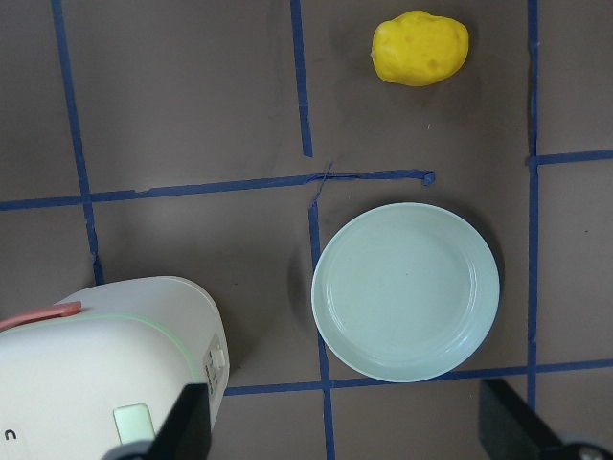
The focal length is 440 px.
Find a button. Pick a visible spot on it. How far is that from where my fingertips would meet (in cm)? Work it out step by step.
Where the fingertips would meet: at (342, 393), depth ~ 16.0 cm
Button: at (132, 419), depth ~ 32.2 cm
Forward = object depth - fingertip depth = 32.2 - 16.0 = 16.2 cm
Right of the fingertips ~ -14.2 cm
Down from the fingertips ~ 8.0 cm
Straight-line distance = sqrt(forward**2 + right**2 + down**2) = sqrt(16.2**2 + (-14.2)**2 + 8.0**2) = 23.0 cm
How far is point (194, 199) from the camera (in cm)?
48.1
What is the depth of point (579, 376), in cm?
51.1
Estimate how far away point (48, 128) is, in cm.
46.9
